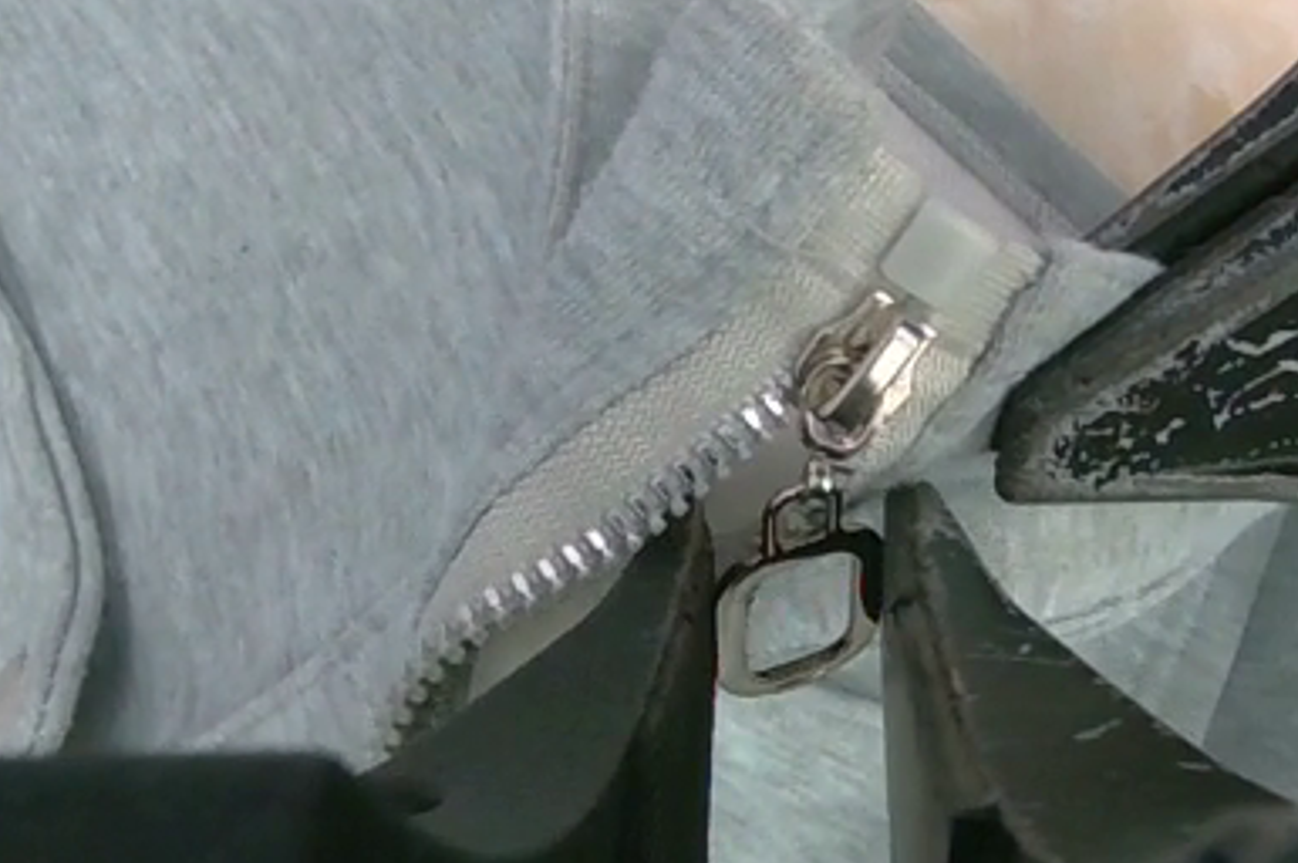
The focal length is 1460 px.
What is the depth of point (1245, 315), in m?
0.13
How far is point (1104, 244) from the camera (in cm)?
14.3
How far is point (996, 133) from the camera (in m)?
0.32
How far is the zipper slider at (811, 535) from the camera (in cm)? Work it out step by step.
Physical size ≈ 3.7 cm
Edge pixels: (783, 690), (854, 309)
Size in the image = √((854 - 783)² + (690 - 309)²) = 388 px
Depth = focal length × physical size / size in the image = 1460 × 3.7 / 388 = 13.9 cm
